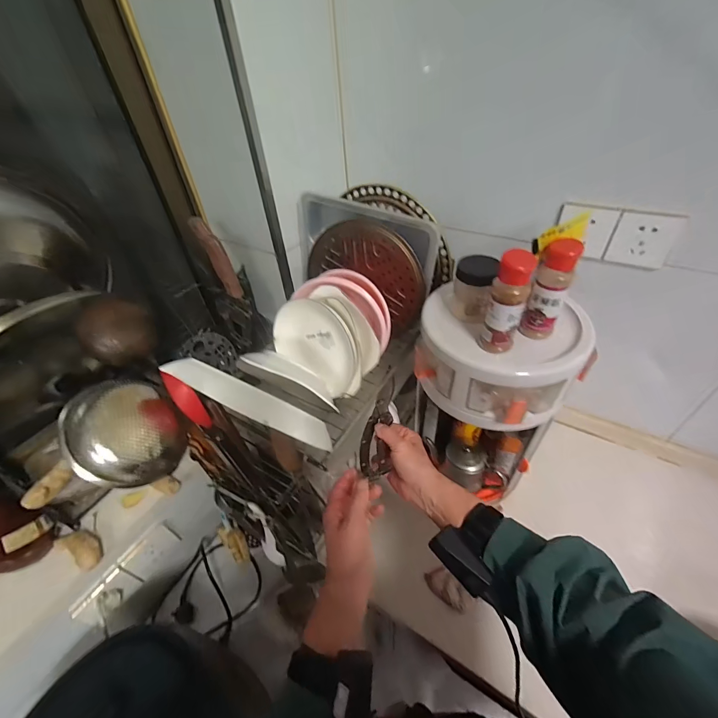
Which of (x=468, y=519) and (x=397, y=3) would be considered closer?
(x=468, y=519)

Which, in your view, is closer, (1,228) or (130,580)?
(1,228)

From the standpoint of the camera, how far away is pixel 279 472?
461 mm

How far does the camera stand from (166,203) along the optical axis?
25.81 inches

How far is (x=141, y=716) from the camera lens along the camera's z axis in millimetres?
403

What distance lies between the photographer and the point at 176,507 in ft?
2.188

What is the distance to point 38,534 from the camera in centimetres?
50.0

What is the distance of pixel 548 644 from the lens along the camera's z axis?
0.317m

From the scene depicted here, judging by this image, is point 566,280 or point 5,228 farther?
point 5,228

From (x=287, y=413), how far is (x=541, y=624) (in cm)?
32.4

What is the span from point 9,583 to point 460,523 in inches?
26.65

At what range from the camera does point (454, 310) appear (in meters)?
0.544

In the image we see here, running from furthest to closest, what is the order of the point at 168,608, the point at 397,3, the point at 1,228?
the point at 168,608 → the point at 397,3 → the point at 1,228

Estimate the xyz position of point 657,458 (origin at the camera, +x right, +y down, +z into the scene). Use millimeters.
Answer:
(615, 205, 718)

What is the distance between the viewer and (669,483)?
2.297 ft

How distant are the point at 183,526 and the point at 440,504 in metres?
0.542

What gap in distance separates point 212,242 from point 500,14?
0.567m

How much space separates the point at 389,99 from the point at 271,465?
0.691 meters

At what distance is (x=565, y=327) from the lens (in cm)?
48.1

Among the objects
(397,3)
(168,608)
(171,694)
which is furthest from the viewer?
(168,608)

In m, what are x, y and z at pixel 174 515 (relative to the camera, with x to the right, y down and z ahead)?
(-0.353, 0.300, 0.666)

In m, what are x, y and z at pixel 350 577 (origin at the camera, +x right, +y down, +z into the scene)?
(-0.009, 0.238, 0.381)

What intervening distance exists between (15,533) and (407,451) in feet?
1.801
